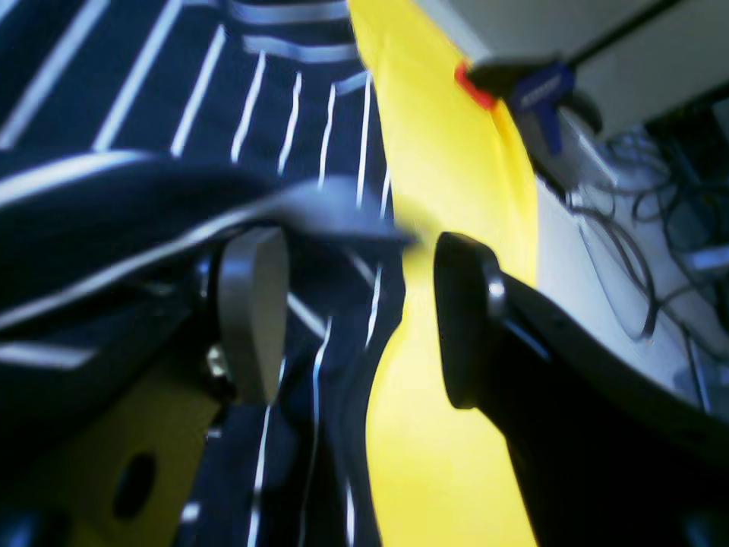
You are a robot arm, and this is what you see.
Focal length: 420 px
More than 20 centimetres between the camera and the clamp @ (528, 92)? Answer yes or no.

yes

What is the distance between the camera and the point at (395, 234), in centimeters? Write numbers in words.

twenty-nine centimetres

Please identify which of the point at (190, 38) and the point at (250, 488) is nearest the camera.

the point at (250, 488)

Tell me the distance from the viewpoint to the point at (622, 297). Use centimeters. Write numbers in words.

fifty-eight centimetres

